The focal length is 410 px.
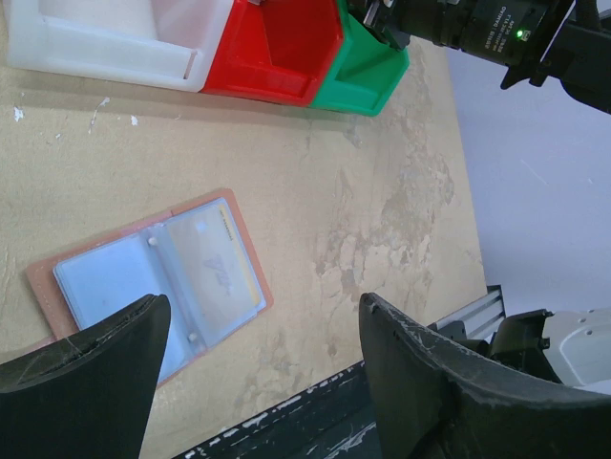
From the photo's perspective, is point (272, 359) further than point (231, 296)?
Yes

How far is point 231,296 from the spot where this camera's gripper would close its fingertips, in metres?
0.167

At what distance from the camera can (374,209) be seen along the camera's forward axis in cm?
49.4

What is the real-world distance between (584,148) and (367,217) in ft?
1.336

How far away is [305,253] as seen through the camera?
0.391 metres

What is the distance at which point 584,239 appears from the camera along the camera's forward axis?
65.6 centimetres

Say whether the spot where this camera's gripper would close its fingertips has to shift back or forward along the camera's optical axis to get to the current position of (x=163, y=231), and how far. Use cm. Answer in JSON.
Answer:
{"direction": "forward", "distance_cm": 12.7}

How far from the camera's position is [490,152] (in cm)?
73.5

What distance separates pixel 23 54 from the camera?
20.2 cm

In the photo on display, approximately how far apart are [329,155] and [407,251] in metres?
0.178

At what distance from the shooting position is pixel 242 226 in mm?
331

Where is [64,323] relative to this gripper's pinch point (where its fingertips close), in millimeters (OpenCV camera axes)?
(-121, 27, 76)

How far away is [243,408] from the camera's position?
1.026 feet

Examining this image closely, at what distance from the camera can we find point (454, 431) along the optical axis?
0.070 meters

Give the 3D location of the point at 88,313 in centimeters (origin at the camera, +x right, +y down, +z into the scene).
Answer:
(-12.5, 4.8, 22.7)

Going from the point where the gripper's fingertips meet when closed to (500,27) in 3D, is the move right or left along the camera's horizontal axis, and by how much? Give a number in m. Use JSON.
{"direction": "right", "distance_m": 0.158}

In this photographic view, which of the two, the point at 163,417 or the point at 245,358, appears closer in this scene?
the point at 163,417

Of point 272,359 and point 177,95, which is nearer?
point 177,95

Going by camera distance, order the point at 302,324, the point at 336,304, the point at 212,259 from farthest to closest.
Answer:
1. the point at 336,304
2. the point at 302,324
3. the point at 212,259

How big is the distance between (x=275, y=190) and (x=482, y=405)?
0.323 m

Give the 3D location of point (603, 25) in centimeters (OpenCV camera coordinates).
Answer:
(19.6, -13.4, 28.1)

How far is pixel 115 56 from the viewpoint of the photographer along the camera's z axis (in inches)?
9.21

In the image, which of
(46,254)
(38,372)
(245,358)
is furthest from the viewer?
(245,358)

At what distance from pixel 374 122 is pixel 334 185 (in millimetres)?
132

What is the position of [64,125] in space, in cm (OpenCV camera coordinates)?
(-14.8, -6.4, 24.3)

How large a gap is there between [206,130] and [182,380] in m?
0.188

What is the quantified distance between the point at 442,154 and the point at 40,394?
676 millimetres
